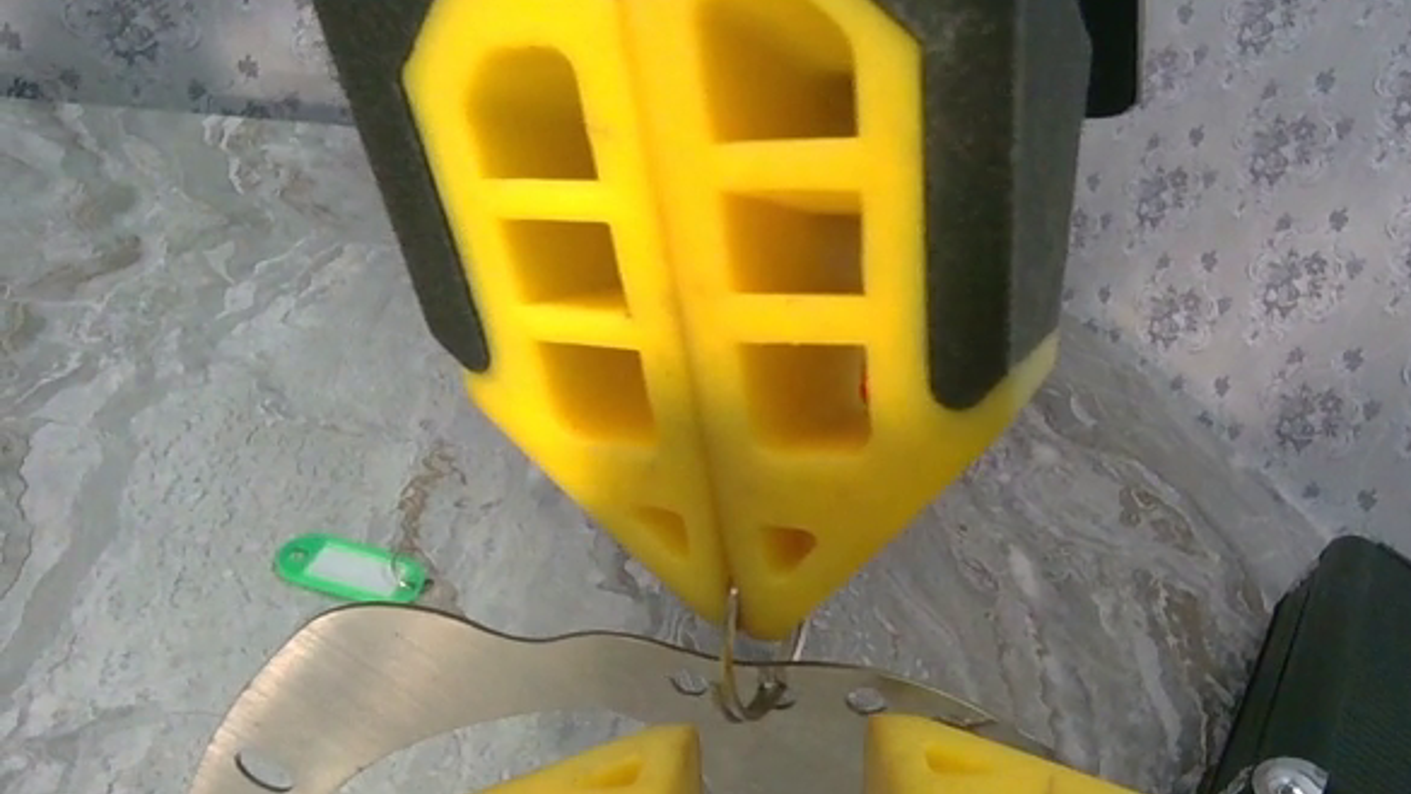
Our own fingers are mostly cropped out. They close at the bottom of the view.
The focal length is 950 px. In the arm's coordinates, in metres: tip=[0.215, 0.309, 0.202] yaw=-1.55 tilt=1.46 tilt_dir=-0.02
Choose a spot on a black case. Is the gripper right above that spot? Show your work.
Black case: pixel (1385, 746)
Where the gripper would land: (785, 765)
Gap right in the image ≈ 0.243 m
Gap up in the image ≈ 0.138 m
Image right, in the arm's axes = (cos(yaw), sin(yaw)) = (cos(-1.55), sin(-1.55)) = (0.021, -1.000)
Image up, in the arm's axes = (-sin(yaw), cos(yaw)) = (1.000, 0.021)
Move = gap right × image right + gap up × image up = 0.243 × (0.021, -1.000) + 0.138 × (1.000, 0.021) = (0.143, -0.240) m
Goal = tip + move = (0.215, 0.309) + (0.143, -0.240) = (0.358, 0.069) m
Distance to move = √(0.143² + (-0.240)²) = 0.279 m
Lined up (within 0.02 m)? 0.279 ≥ 0.02, so no
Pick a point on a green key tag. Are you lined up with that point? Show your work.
Green key tag: pixel (334, 565)
Where the gripper would land: (785, 765)
Gap right in the image ≈ -0.102 m
Gap up in the image ≈ 0.181 m
Image right, in the arm's axes = (cos(yaw), sin(yaw)) = (cos(-1.55), sin(-1.55)) = (0.021, -1.000)
Image up, in the arm's axes = (-sin(yaw), cos(yaw)) = (1.000, 0.021)
Move = gap right × image right + gap up × image up = -0.102 × (0.021, -1.000) + 0.181 × (1.000, 0.021) = (0.179, 0.106) m
Goal = tip + move = (0.215, 0.309) + (0.179, 0.106) = (0.394, 0.415) m
Distance to move = √(0.179² + 0.106²) = 0.208 m
Lined up (within 0.02 m)? 0.208 ≥ 0.02, so no
